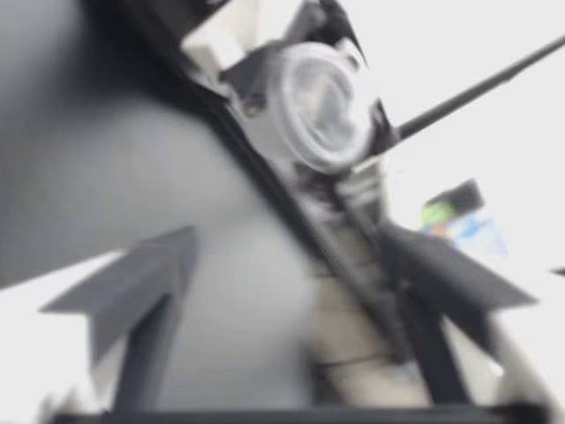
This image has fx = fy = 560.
Input: I'm trying to figure out if pixel (175, 71) or pixel (248, 371) is closer to the camera. Which? Answer in a sentence.
Output: I'd say pixel (248, 371).
Input: Which would the camera see as farther away: pixel (372, 314) or pixel (308, 327)? Answer in a sentence.
Output: The more distant is pixel (372, 314).
Input: How far into the scene is pixel (362, 367), counting from the camera? Roughly is fine. Tell me briefly.
Output: Somewhere near 64 centimetres.
